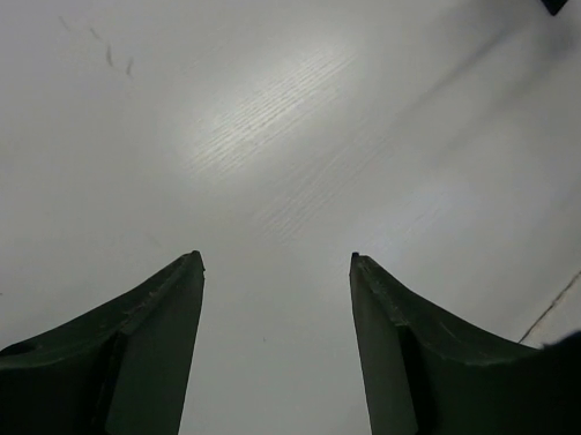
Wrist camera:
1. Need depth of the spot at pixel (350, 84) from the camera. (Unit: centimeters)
Roughly 42.9 cm.
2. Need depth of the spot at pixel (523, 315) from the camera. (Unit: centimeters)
Roughly 50.4 cm.
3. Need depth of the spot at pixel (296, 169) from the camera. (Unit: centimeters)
Roughly 41.4 cm.
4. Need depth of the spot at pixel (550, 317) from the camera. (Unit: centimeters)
Roughly 51.4 cm.
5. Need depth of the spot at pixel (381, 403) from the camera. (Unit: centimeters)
Roughly 10.2 cm.
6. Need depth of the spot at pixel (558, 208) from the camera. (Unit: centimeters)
Roughly 51.7 cm.
